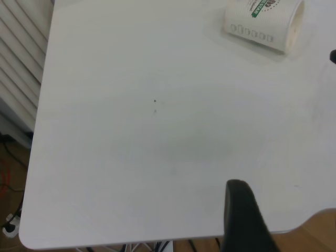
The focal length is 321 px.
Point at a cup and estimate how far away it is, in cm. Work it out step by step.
Location: (265, 20)
Opposite edges: (223, 27), (299, 27)
Size in the image = 299 - 223 = 76 px
Physical size ≈ 13.4 cm
Depth = focal length · physical size / size in the image = 321 · 13.4 / 76 = 56.6 cm
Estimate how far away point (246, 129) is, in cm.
51.4
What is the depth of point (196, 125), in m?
0.528
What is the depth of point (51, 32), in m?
0.662
